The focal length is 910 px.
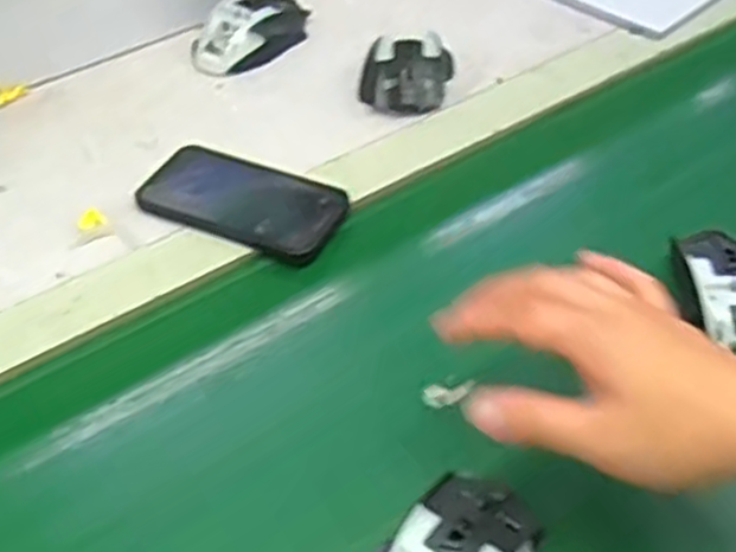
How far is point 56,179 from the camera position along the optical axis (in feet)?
2.248

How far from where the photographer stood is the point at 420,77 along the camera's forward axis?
72.2cm

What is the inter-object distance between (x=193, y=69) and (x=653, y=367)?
50.4 centimetres

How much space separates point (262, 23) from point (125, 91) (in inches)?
5.06

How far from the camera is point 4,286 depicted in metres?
0.617

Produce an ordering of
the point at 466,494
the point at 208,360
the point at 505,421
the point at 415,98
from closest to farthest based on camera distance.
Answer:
the point at 505,421 < the point at 466,494 < the point at 208,360 < the point at 415,98

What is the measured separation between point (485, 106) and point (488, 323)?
316 mm

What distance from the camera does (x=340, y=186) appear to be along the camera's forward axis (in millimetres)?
662

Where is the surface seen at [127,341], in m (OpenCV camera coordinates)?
(-0.158, 0.043, 0.603)

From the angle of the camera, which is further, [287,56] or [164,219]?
[287,56]

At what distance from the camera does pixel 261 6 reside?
0.781 meters

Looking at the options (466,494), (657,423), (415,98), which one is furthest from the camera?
(415,98)

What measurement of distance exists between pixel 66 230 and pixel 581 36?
465mm

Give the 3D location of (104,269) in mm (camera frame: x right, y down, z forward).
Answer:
(-179, -4, 622)

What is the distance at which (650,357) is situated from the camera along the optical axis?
41.0 centimetres

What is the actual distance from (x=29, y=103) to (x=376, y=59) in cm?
28.6

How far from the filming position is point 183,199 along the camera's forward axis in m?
0.657

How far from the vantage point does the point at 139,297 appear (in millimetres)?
610

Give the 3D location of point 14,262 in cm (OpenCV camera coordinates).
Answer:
(-24.3, -0.9, 63.0)

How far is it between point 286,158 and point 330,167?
37mm

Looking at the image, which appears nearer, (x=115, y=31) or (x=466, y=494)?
(x=466, y=494)

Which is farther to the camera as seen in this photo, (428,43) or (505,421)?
(428,43)

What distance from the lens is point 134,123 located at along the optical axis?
2.388ft
